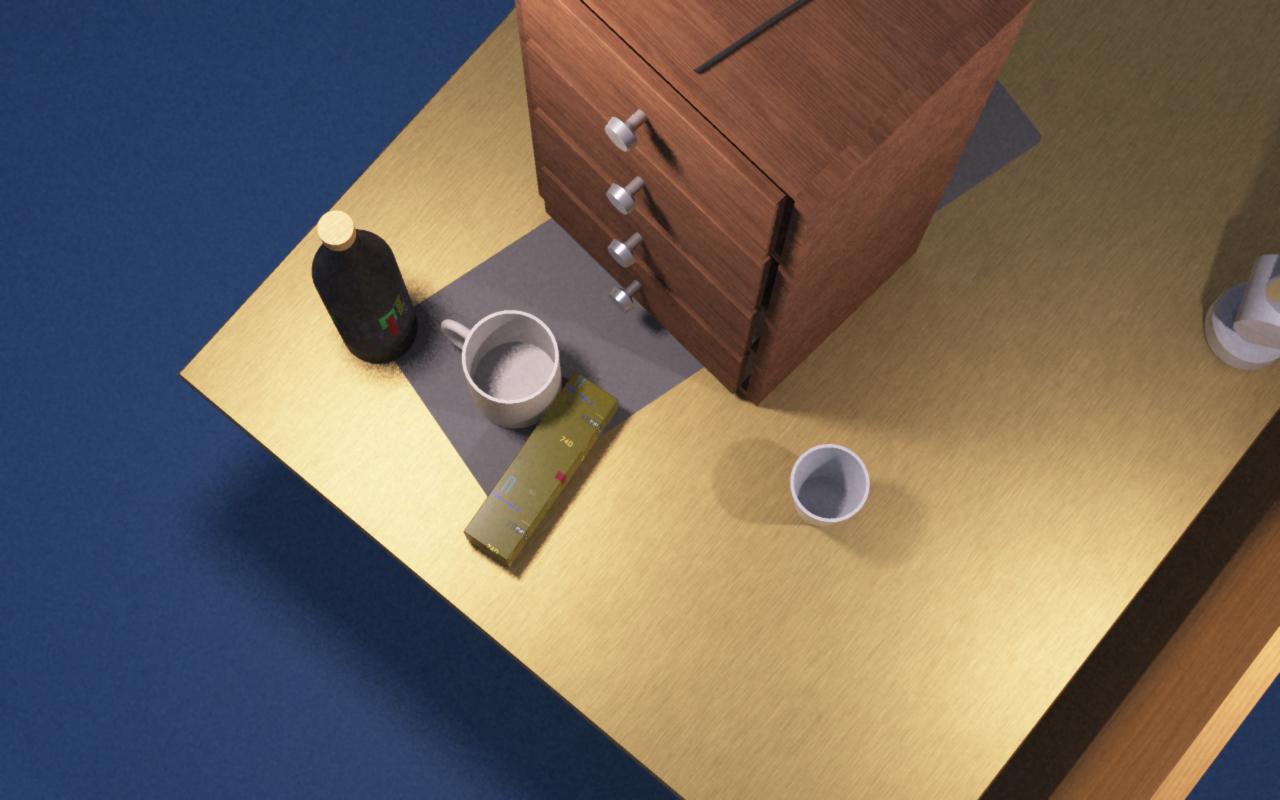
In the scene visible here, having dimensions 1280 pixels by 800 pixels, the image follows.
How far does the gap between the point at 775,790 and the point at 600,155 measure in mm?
622

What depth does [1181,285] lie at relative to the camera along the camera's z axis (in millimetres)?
1934

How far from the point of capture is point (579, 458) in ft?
6.09

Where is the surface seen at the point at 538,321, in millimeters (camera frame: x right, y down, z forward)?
(-95, -73, 1812)

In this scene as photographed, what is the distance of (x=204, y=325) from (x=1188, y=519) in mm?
1307

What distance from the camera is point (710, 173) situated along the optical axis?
1416 millimetres

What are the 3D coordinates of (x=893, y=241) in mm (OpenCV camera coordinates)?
(230, -144, 1761)

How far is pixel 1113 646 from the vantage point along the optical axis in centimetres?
222.7

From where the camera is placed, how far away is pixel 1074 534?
187.3 cm

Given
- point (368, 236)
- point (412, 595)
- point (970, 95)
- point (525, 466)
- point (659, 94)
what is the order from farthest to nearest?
point (412, 595)
point (525, 466)
point (368, 236)
point (970, 95)
point (659, 94)

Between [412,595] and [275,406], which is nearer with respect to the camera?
[275,406]

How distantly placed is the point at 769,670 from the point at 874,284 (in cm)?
38.5

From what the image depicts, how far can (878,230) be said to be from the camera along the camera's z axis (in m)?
1.64

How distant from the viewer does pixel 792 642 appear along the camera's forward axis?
72.66 inches

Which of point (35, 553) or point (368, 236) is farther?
point (35, 553)

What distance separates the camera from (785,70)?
4.470ft

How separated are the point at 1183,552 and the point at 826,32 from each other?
1.12 meters
